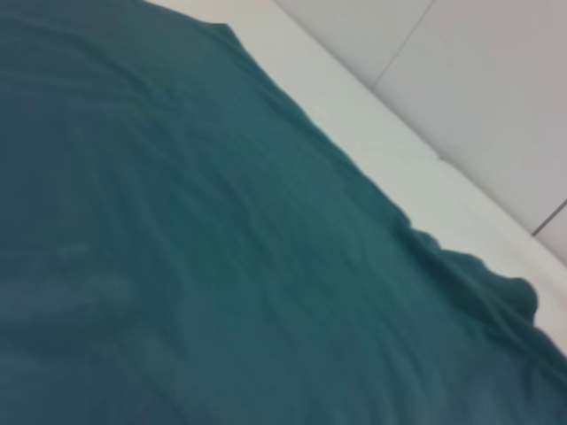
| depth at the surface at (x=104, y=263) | 28.9 centimeters. |
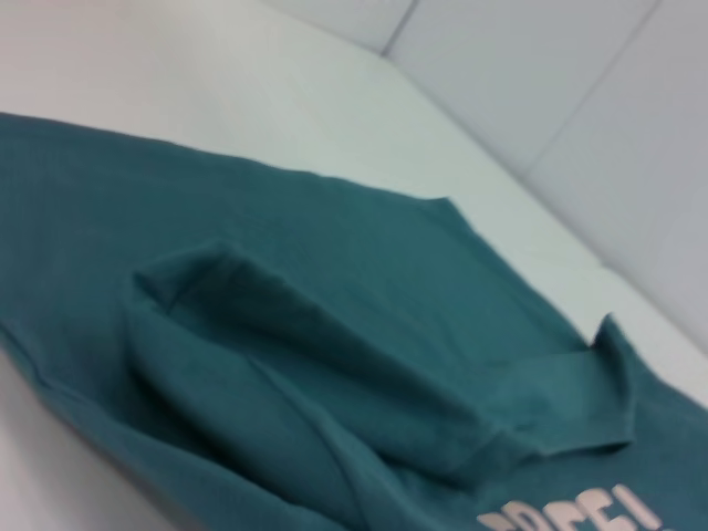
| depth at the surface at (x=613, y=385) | 55.0 centimeters. |
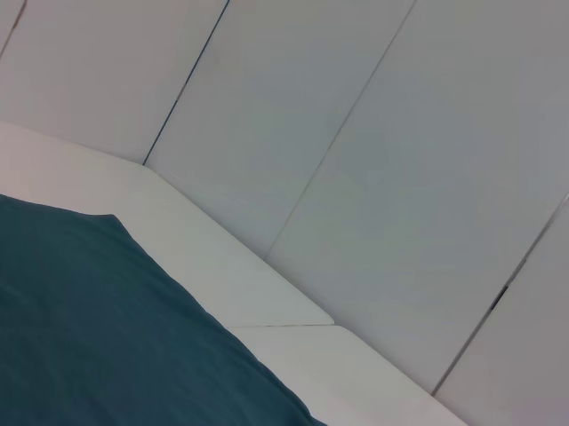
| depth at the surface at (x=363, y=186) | 95.5 centimeters. |
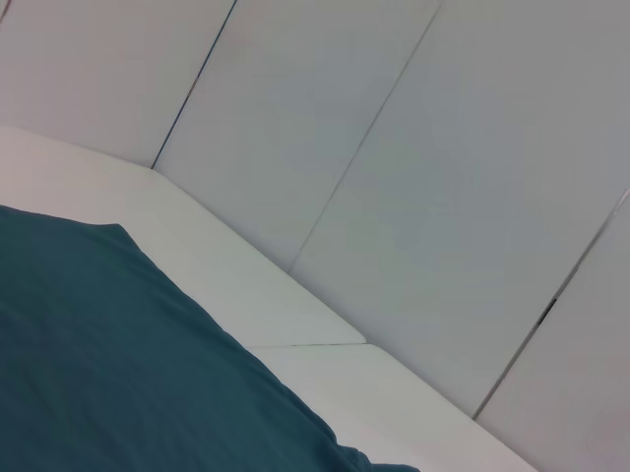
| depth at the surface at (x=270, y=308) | 81.8 centimeters. |
